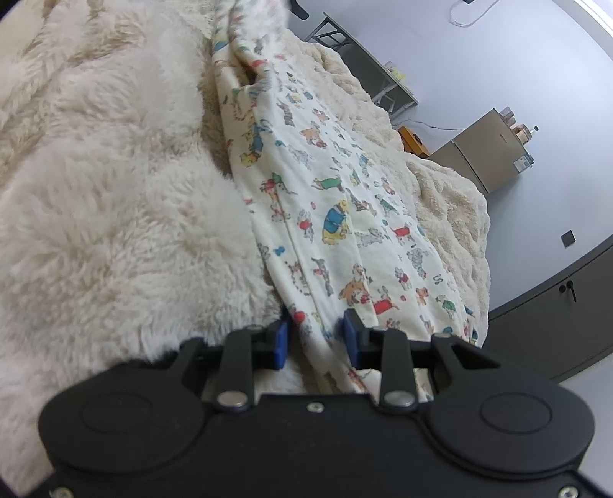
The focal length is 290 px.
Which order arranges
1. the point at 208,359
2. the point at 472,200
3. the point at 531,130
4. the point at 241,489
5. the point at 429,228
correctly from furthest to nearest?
the point at 531,130
the point at 472,200
the point at 429,228
the point at 208,359
the point at 241,489

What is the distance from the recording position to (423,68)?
1.793 meters

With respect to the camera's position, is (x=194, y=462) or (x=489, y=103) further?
(x=489, y=103)

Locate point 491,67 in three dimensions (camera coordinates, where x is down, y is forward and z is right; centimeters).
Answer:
(-136.7, 149.2, 129.9)

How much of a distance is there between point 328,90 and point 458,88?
1.488 m

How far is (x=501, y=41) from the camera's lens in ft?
4.526

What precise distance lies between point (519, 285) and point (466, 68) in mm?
1654

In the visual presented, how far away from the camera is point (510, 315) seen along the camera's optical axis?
168.2cm

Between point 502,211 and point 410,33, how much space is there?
1629mm

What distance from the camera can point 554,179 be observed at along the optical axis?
1.399m

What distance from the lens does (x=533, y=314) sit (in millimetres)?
1578

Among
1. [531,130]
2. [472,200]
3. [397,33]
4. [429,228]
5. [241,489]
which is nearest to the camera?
[241,489]

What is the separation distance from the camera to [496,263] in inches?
68.40

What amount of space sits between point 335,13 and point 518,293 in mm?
2878

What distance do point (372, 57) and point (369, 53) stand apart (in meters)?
0.051

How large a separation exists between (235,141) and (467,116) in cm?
213.2

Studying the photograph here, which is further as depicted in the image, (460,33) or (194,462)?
(460,33)

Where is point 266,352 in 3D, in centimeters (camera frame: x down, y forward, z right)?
(3.4, 9.1, -1.7)

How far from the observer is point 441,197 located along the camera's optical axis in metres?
0.524

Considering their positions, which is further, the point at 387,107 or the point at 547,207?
the point at 387,107

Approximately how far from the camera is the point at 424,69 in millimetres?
1790

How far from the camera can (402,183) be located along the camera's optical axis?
489 mm

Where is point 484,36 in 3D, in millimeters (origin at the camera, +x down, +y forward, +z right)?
(-1673, 1449, 1300)
